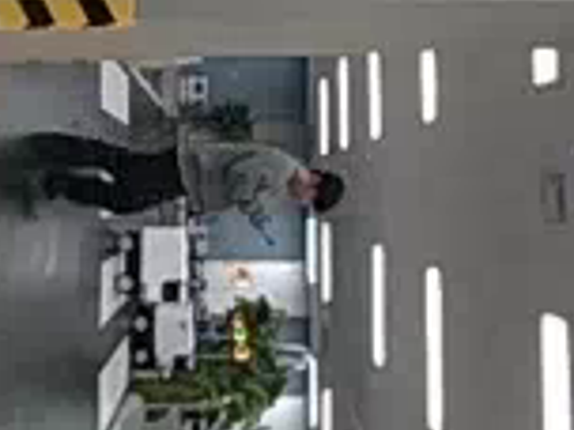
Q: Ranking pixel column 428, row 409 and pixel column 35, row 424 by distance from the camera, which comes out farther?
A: pixel column 428, row 409
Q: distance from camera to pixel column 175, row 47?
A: 2.9m
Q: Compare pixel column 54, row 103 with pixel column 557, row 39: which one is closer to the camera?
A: pixel column 557, row 39
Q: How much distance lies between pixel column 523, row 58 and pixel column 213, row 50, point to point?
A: 2.4m
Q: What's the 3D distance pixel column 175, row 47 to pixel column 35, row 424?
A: 2.8m
